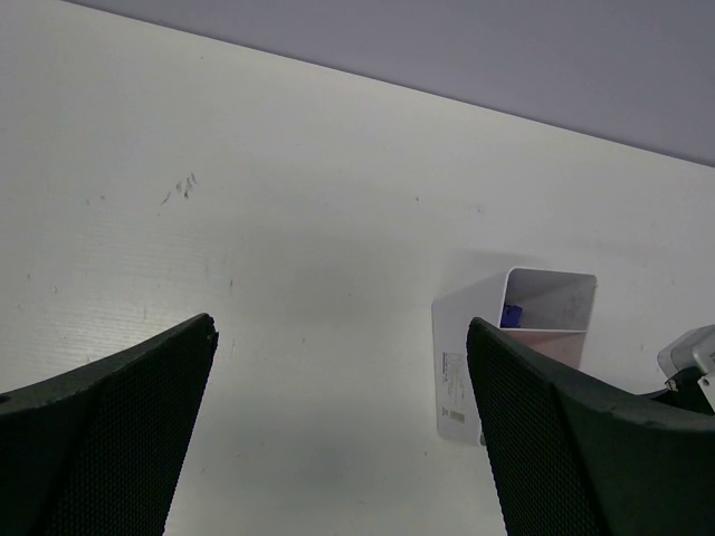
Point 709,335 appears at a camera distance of 228 mm.
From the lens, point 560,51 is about 468 mm away.
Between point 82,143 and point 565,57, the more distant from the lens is point 565,57.
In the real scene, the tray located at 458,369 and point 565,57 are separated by 359 mm, point to point.
